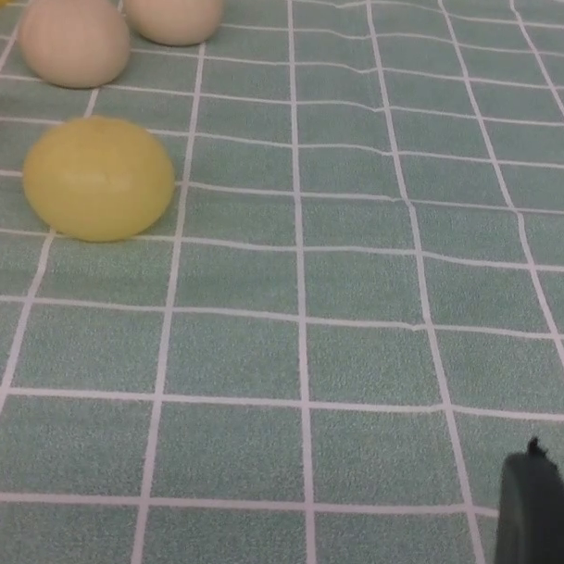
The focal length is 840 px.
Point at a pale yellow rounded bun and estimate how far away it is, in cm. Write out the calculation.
Position in the image: (72, 32)
Endpoints: (18, 37), (130, 37)
Size in pixels = 130 - 18 = 112 px
Actual size ≈ 5.2 cm
Depth = focal length · actual size / size in pixels = 840 · 5.2 / 112 = 39.0 cm
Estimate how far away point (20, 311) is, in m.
0.294
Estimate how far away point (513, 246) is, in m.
0.345
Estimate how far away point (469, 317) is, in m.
0.311
